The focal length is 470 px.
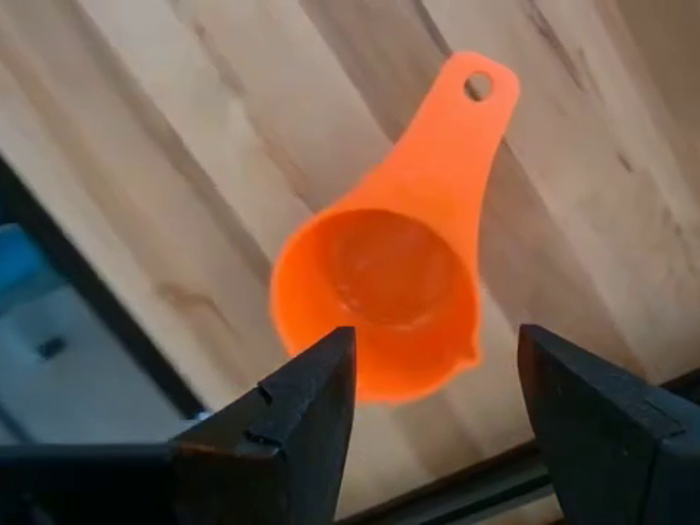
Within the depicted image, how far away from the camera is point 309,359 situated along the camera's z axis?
0.280 ft

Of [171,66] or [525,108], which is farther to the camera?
[171,66]

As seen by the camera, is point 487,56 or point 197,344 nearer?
point 487,56

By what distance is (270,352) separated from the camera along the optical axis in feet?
0.892

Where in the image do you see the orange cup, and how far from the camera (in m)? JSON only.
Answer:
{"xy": [382, 299], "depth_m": 0.224}

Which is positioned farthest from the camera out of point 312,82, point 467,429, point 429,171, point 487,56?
point 467,429

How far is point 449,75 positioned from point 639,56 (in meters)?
0.084

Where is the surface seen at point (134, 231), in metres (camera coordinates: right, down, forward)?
(-0.116, -0.017, 0.270)

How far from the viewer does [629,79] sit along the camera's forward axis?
18.5cm

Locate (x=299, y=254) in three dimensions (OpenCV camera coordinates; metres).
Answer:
(-0.020, -0.003, 0.198)

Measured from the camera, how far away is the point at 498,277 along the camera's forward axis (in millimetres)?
225

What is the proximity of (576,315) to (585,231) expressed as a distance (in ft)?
0.139

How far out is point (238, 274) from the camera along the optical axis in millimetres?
261

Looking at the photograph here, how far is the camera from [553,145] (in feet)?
0.658

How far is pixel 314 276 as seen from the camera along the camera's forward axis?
0.693 ft

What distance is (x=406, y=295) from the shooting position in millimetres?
221

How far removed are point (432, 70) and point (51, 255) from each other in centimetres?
23.8

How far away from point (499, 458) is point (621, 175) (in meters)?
0.162
